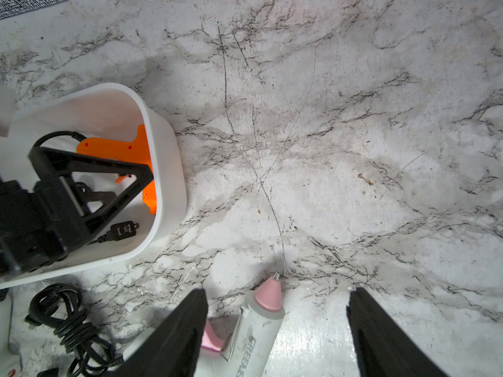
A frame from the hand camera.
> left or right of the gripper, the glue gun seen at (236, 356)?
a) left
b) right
a
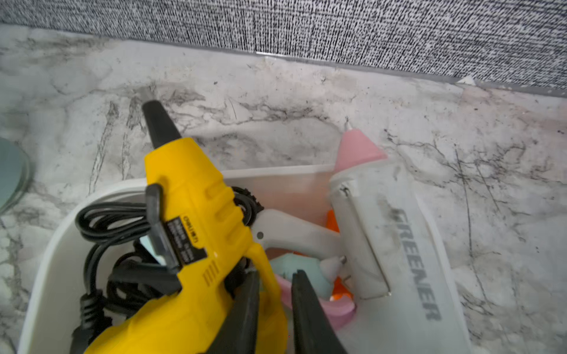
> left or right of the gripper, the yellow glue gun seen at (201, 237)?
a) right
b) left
b
